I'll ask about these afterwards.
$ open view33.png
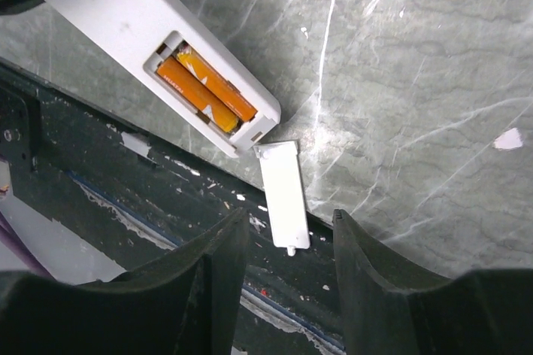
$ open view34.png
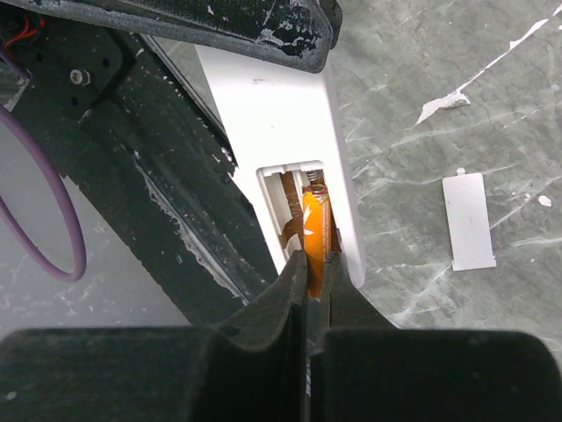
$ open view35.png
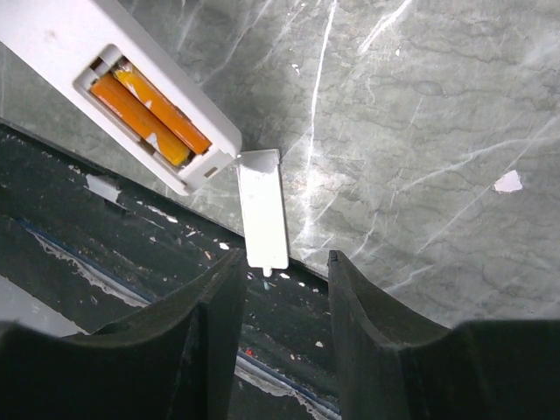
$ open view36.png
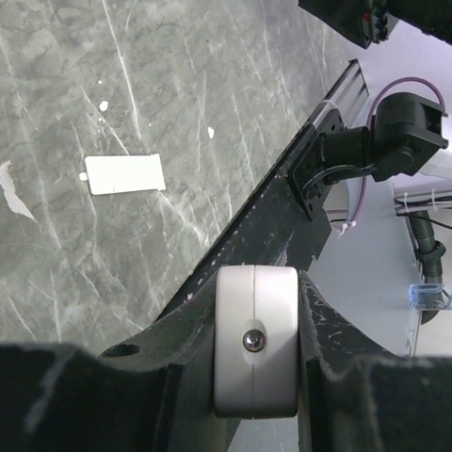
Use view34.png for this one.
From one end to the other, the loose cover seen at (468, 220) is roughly 0.064 m.
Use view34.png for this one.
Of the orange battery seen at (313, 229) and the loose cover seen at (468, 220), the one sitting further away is the loose cover.
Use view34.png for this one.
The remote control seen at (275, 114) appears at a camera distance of 0.115 m.
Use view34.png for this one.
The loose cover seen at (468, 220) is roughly 0.024 m across.
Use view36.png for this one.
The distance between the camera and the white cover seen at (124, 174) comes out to 0.270 m.
